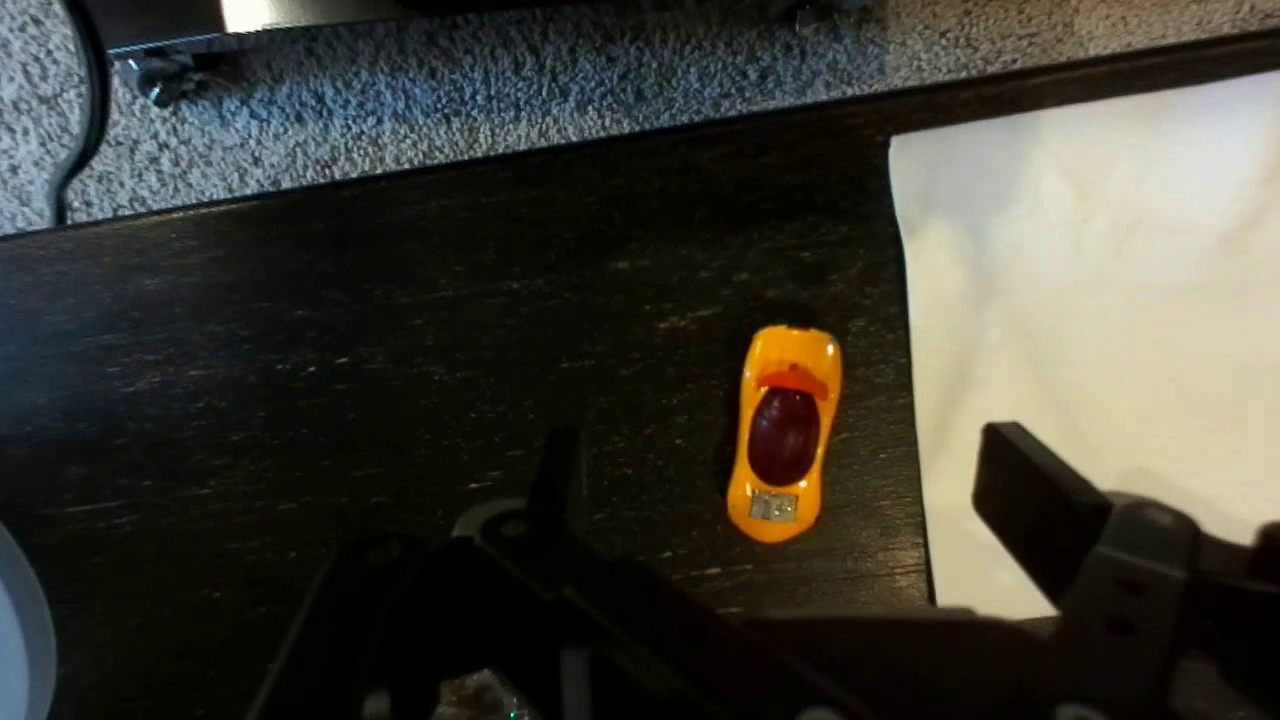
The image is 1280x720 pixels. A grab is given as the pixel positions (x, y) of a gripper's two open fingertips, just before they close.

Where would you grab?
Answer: [[702, 424], [856, 439]]

